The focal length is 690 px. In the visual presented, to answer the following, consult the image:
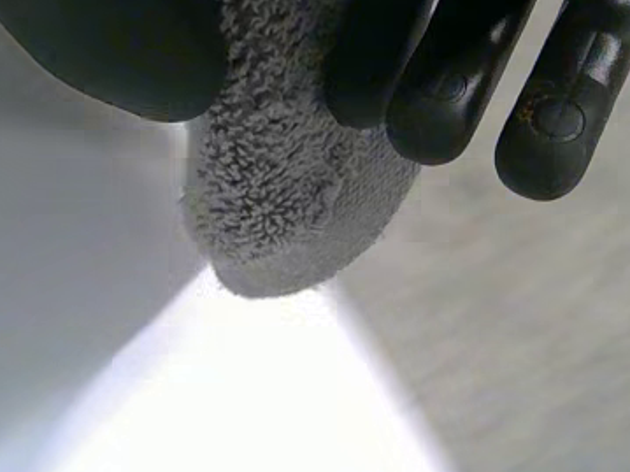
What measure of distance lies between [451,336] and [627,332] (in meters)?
0.149

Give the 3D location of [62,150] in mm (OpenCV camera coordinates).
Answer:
(-143, -49, 391)

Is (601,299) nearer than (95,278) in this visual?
No

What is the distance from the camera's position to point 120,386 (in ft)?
1.121

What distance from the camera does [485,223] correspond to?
596mm

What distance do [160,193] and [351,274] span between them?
23.3 centimetres

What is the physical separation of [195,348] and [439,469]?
1.094ft

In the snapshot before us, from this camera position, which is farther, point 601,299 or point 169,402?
point 601,299

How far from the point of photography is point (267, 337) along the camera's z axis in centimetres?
49.2

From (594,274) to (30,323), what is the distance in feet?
1.485

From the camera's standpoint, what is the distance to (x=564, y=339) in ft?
1.988

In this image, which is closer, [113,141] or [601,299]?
[113,141]

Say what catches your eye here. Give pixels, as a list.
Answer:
- towel [286,153]

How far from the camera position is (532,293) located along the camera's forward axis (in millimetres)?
602

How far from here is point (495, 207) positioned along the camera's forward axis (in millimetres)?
590

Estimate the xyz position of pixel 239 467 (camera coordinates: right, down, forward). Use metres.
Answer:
(-0.041, 0.126, 0.390)

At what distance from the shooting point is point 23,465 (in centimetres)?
27.7

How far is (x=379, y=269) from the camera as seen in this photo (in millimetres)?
632
